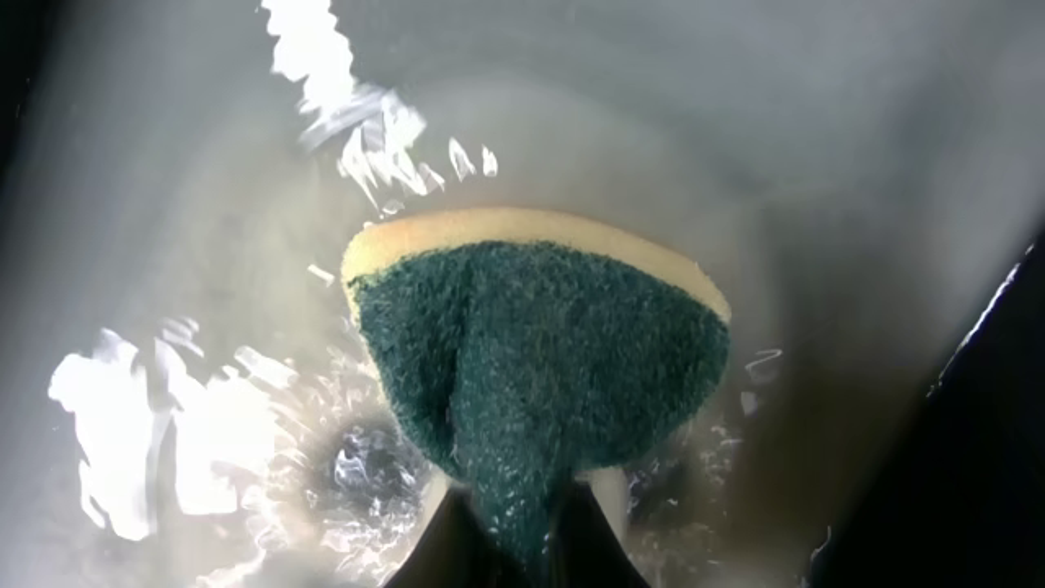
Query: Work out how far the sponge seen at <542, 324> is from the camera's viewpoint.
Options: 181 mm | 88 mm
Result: 88 mm
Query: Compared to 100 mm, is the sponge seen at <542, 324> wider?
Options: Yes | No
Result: No
